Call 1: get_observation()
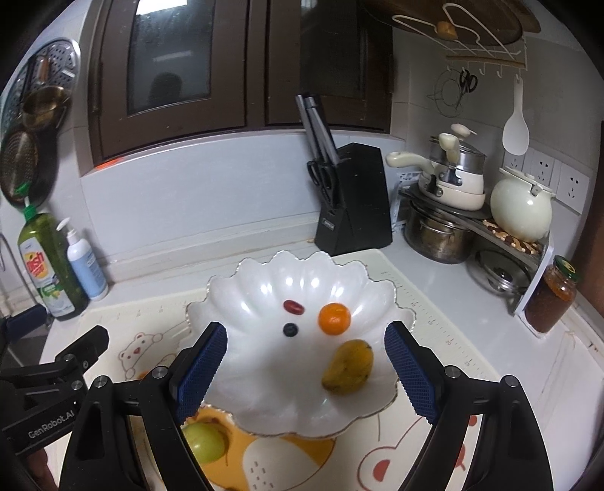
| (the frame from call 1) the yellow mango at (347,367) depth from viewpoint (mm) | 236 |
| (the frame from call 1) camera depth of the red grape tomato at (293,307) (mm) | 341 |
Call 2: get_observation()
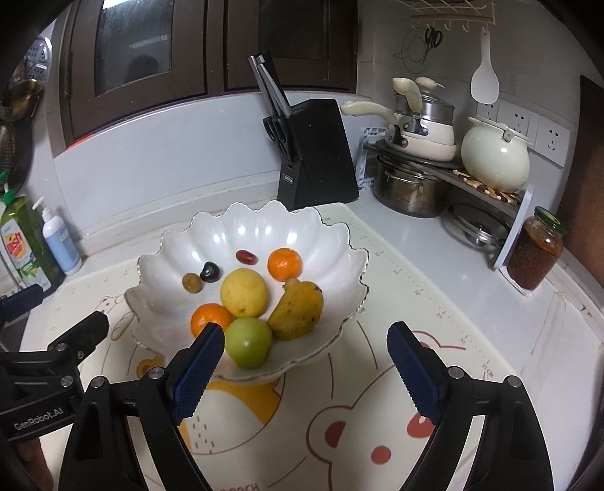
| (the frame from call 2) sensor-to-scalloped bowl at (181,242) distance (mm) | 312 |
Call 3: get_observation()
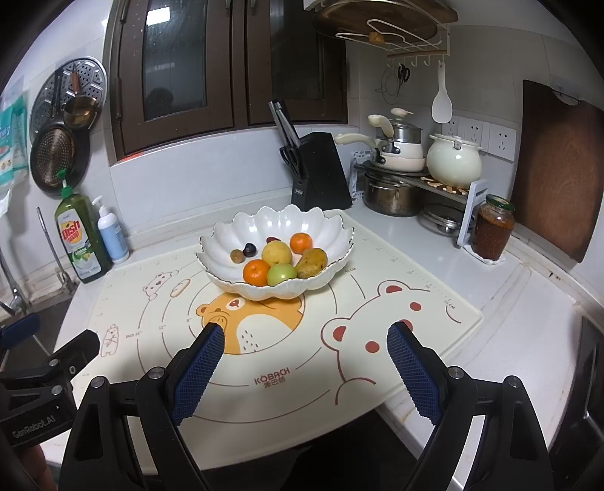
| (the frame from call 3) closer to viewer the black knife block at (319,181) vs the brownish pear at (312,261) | brownish pear |
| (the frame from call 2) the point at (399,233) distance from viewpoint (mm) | 429 |
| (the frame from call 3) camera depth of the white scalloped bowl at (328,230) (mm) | 477 |
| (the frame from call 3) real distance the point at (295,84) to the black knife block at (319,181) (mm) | 358 |
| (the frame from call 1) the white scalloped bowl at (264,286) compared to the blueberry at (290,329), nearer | blueberry |
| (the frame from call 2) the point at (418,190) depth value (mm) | 434 |
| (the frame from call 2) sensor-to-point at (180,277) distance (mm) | 296 |
